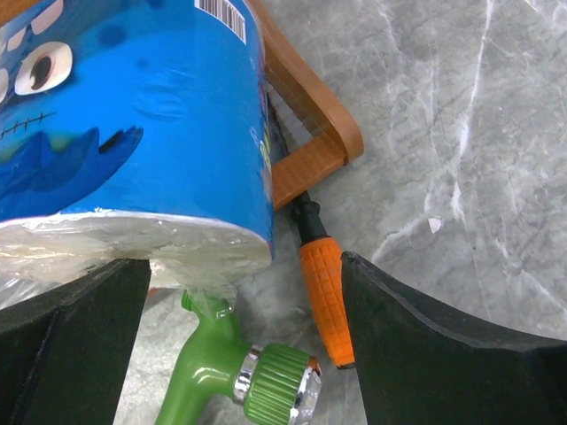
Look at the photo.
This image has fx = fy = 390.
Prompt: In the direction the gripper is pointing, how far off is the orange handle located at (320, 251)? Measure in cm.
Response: 3.0 cm

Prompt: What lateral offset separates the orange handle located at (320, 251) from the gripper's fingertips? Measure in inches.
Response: Right 1.5 in

